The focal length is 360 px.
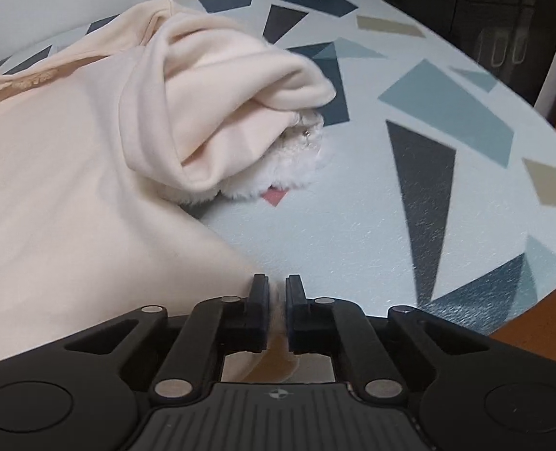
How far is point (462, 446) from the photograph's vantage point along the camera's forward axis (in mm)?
43

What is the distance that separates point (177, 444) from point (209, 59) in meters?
0.18

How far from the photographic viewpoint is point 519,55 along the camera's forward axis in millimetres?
436

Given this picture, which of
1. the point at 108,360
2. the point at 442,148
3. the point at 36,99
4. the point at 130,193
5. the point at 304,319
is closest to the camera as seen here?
the point at 108,360

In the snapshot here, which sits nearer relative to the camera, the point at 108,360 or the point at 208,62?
the point at 108,360

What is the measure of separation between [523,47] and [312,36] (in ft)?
1.17

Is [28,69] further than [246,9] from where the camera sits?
No

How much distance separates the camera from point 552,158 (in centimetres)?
23.5

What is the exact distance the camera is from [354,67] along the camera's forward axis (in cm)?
31.9

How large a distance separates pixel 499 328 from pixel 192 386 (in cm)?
16.8

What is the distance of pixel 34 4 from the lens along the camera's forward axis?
16.31 inches

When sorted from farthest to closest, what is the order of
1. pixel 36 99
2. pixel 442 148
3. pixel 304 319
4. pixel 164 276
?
pixel 36 99, pixel 442 148, pixel 164 276, pixel 304 319

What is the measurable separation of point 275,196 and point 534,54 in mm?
546

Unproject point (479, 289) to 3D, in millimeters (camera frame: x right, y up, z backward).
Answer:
(109, -36, -174)

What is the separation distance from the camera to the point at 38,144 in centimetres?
26.6

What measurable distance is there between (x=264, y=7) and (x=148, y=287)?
1.394ft

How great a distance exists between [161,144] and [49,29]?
0.54m

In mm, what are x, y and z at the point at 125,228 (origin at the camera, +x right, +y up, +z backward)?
(-79, -2, -178)

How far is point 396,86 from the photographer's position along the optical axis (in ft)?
0.97

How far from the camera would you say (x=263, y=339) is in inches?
3.63

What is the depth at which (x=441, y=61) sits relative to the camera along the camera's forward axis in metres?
0.33

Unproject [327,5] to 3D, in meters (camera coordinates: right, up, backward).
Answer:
(0.069, 0.302, -0.431)

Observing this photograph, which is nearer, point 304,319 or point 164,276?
point 304,319
